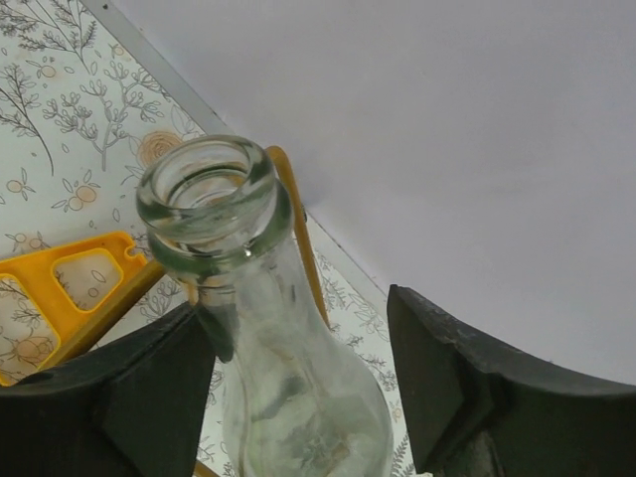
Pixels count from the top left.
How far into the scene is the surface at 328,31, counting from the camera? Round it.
Estimated at 25 cm.
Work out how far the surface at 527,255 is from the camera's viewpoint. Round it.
About 28 cm from the camera.
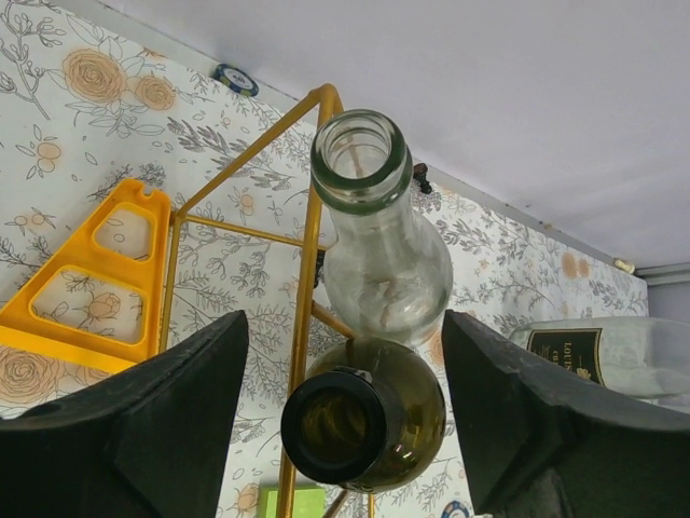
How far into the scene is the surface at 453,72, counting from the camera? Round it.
Estimated at 38 cm.
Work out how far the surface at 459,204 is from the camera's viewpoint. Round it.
About 54 cm from the camera.
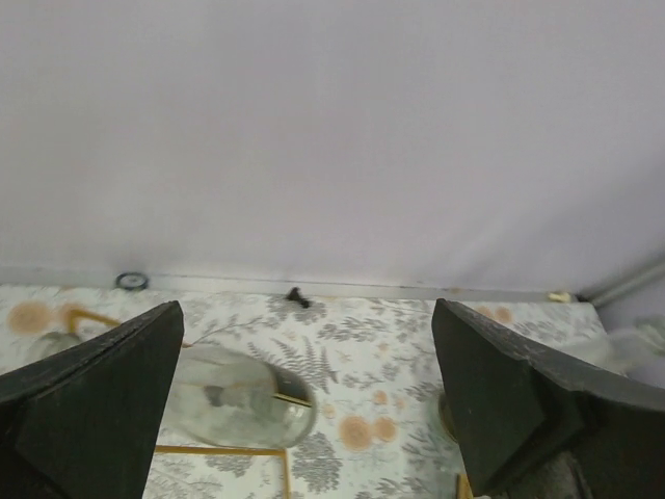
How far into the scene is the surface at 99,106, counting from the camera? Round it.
Estimated at 33 cm.
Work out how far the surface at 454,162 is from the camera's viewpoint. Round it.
About 45 cm from the camera.
